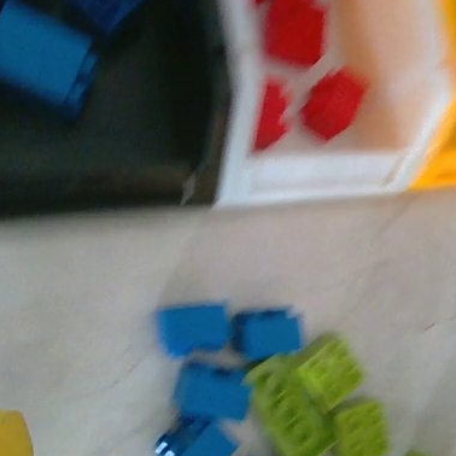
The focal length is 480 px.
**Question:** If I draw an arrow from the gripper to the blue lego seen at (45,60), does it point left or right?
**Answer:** Left

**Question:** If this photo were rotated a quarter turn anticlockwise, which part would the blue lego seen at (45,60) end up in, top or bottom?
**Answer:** Bottom

